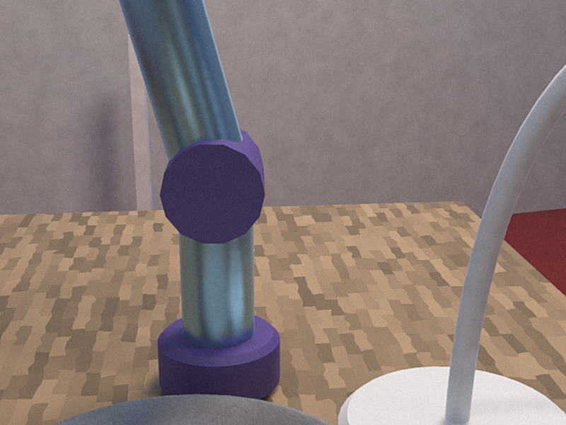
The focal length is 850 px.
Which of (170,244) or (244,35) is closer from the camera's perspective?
(170,244)

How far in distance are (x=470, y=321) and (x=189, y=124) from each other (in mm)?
186

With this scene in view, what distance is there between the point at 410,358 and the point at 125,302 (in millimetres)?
233

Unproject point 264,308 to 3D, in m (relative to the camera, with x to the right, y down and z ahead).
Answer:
(-0.015, 0.074, 0.659)

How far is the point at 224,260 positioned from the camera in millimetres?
497

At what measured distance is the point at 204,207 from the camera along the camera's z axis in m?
0.477

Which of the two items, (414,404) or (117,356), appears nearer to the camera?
(414,404)

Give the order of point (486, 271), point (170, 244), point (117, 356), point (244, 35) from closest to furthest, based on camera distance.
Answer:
point (486, 271)
point (117, 356)
point (170, 244)
point (244, 35)

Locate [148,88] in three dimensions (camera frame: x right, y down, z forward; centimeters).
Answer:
(-7.6, -7.0, 47.8)

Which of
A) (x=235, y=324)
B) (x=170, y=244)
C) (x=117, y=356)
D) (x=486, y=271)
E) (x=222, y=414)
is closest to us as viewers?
(x=486, y=271)

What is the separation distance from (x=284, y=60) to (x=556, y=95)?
8.376 ft

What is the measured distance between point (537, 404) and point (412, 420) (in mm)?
76

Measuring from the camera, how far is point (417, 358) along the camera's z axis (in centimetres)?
57.6

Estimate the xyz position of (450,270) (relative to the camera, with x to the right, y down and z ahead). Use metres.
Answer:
(0.146, 0.050, 0.738)

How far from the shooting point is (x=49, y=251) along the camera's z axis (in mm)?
786

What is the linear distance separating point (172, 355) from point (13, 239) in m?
0.372

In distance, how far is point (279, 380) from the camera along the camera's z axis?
0.536 m

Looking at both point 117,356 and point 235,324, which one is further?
point 117,356

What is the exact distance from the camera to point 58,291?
0.693 metres

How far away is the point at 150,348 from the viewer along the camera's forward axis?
592 millimetres

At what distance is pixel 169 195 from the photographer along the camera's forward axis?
0.474 m

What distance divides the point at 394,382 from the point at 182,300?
0.138 m

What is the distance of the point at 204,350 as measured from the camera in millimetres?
510
